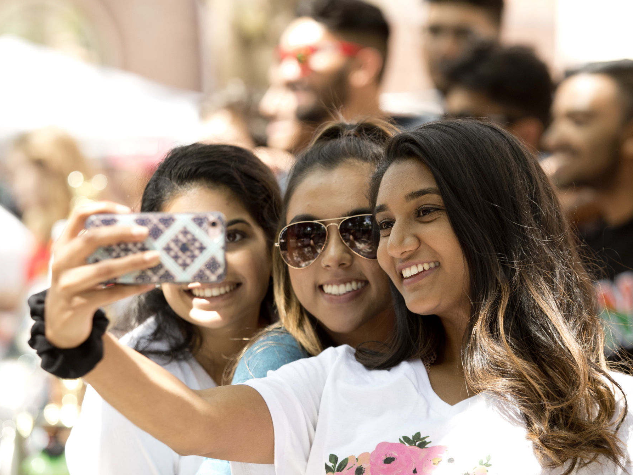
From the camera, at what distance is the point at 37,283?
4742mm

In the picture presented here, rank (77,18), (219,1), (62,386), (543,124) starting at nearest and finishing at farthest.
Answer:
(62,386), (543,124), (219,1), (77,18)

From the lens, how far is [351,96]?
444cm

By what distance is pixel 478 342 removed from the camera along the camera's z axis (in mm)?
1696

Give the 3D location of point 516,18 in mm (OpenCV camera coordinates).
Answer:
(2977, -3263, 11664)

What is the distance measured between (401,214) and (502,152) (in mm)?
278

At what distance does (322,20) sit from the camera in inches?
182

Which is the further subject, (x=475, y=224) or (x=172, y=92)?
(x=172, y=92)

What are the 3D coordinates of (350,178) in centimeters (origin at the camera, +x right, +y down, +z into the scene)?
(9, -15, 205)

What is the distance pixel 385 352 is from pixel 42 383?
9.65ft

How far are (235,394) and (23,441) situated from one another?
8.80 ft

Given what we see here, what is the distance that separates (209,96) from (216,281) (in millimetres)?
5166

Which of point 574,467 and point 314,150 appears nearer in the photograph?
point 574,467

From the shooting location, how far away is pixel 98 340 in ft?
4.17

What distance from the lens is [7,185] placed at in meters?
9.72

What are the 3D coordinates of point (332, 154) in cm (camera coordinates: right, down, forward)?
(4, -23, 212)

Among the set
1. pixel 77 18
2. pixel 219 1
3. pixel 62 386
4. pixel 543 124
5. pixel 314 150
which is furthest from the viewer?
pixel 77 18

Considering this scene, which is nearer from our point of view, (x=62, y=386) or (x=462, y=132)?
(x=462, y=132)

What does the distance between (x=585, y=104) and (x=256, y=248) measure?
2.19 m

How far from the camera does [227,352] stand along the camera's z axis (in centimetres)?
225

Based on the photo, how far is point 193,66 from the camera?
1509cm

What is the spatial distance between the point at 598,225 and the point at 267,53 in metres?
4.84

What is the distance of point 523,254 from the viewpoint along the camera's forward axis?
174 cm
